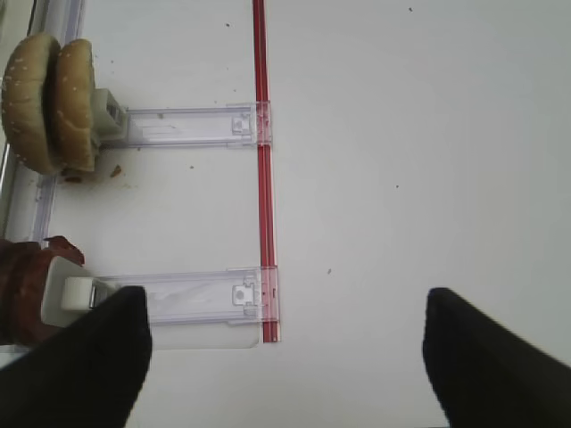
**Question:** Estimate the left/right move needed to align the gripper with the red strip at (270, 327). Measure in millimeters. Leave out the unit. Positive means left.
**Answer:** 11

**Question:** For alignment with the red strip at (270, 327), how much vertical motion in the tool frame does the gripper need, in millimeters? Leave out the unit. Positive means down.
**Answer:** 117

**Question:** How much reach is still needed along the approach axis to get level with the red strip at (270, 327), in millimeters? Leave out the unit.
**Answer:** 148

